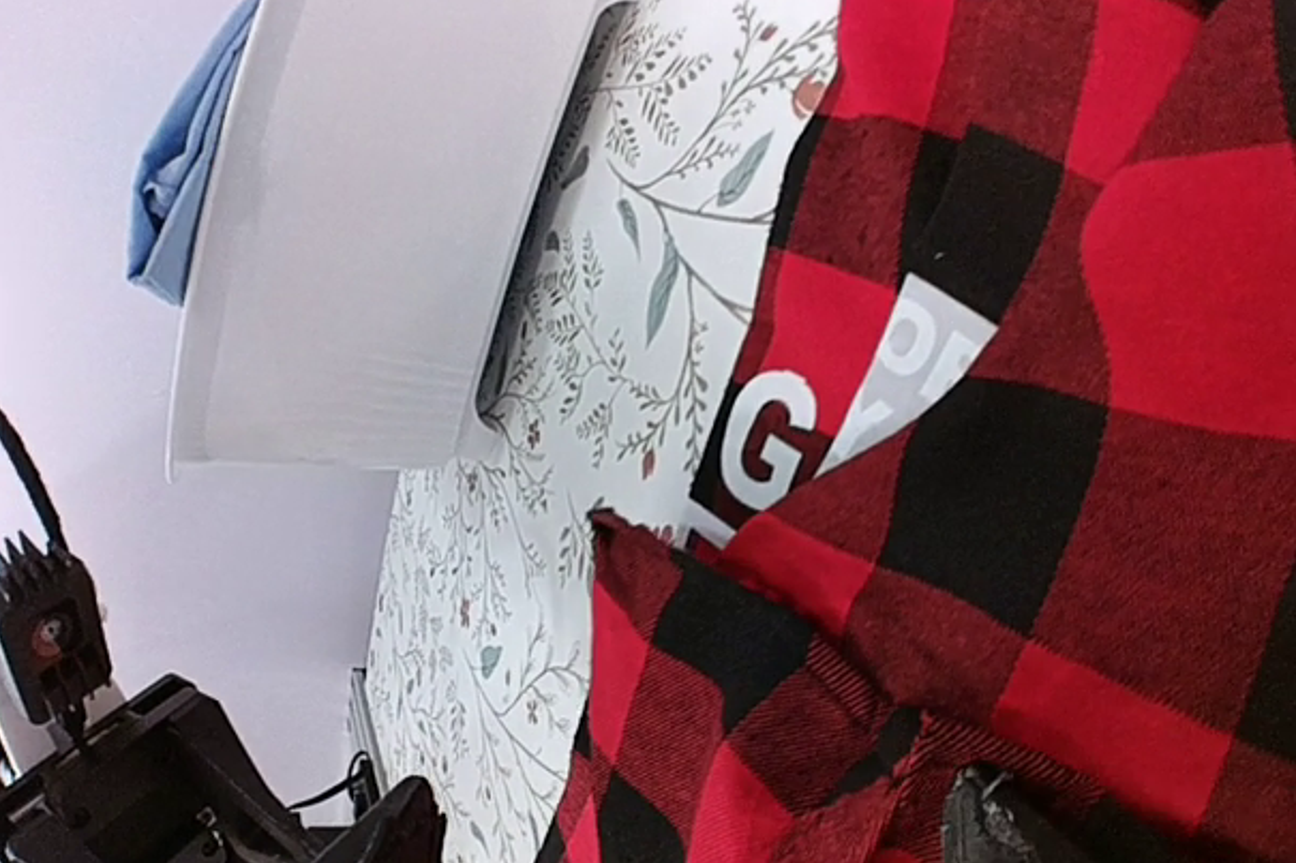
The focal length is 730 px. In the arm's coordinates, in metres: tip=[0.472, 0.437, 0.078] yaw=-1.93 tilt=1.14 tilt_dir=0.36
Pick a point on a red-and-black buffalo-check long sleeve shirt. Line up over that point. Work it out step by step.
Red-and-black buffalo-check long sleeve shirt: at (1087, 583)
Going straight down, the gripper lands at: (869, 779)
Gap right in the picture ≈ 0.037 m
Gap up in the picture ≈ 0.029 m
Picture right, in the arm's axes = (cos(yaw), sin(yaw)) = (cos(-1.93), sin(-1.93)) = (-0.352, -0.936)
Picture up, in the arm's axes = (-sin(yaw), cos(yaw)) = (0.936, -0.352)
Move = gap right × picture right + gap up × picture up = 0.037 × (-0.352, -0.936) + 0.029 × (0.936, -0.352) = (0.014, -0.045) m
Target = tip + move = (0.472, 0.437) + (0.014, -0.045) = (0.486, 0.392) m
Distance to move = √(0.014² + (-0.045)²) = 0.047 m
Lined up before moving (within 0.02 m)? 0.047 ≥ 0.02, so no
